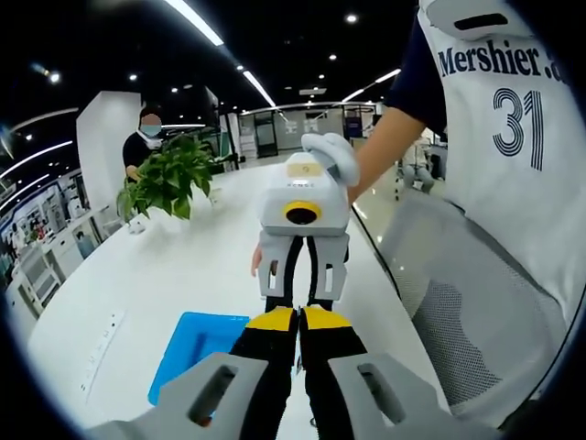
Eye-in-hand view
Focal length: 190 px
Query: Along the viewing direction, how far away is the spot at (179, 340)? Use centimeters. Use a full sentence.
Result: The spot at (179, 340) is at a depth of 20.0 centimeters.
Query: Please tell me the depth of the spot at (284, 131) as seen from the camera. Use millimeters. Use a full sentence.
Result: The estimated depth of the spot at (284, 131) from the camera is 5029 millimeters.
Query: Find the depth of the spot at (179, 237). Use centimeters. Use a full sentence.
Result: Relative to the camera, the spot at (179, 237) sits at a depth of 58.7 centimeters.
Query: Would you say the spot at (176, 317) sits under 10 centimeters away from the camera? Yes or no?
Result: No.
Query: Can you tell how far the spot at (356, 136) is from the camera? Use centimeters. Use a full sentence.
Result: In this image, the depth of the spot at (356, 136) is roughly 521.5 centimeters.
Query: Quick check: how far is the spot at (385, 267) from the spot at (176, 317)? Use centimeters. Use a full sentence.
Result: The distance of the spot at (385, 267) from the spot at (176, 317) is about 43.0 centimeters.
